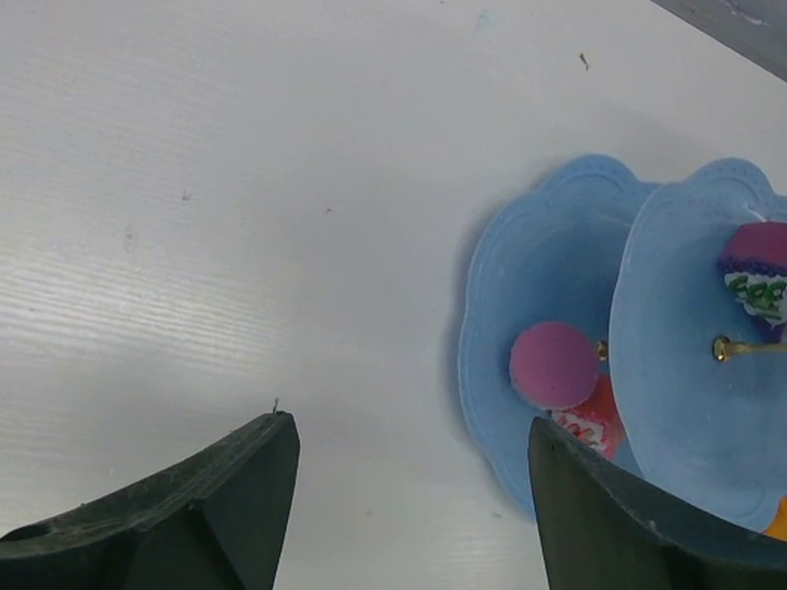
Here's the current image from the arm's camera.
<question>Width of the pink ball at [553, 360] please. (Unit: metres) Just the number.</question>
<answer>0.056</answer>
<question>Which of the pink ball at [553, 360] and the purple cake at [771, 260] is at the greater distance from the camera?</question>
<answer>pink ball</answer>
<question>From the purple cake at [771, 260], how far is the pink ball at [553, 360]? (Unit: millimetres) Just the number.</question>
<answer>129</answer>
